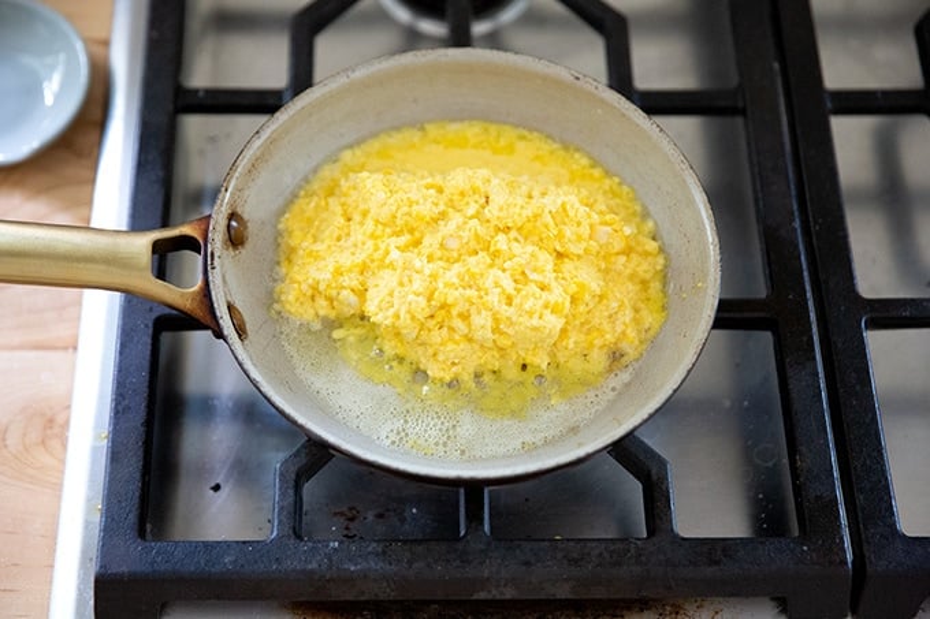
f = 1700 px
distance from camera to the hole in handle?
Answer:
About 0.695m
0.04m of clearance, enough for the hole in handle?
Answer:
Yes
